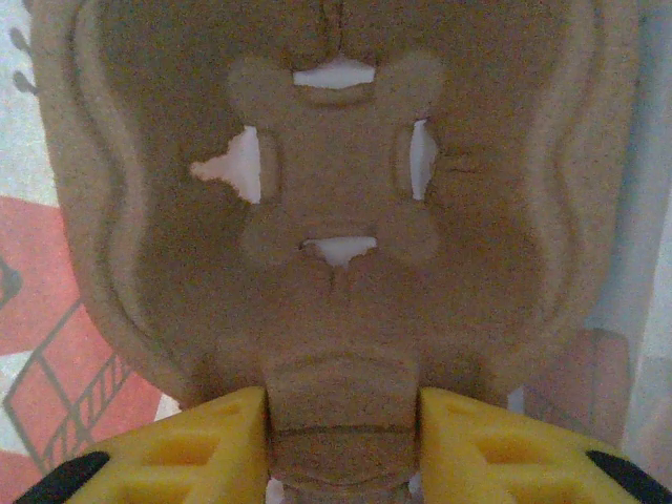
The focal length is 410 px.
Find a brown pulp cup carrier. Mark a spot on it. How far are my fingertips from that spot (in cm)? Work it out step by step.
Where the fingertips would meet: pixel (343, 408), depth: about 9.3 cm
Brown pulp cup carrier: pixel (336, 158), depth: about 11.0 cm
Forward = object depth - fingertip depth = 11.0 - 9.3 = 1.7 cm
Right of the fingertips: about -0.2 cm
Down from the fingertips: about -6.1 cm
Distance = sqrt(forward^2 + right^2 + down^2) = sqrt(1.7^2 + (-0.2)^2 + (-6.1)^2) = 6.3 cm
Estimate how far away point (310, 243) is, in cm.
11.6
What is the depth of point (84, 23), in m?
0.069
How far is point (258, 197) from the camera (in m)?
0.112
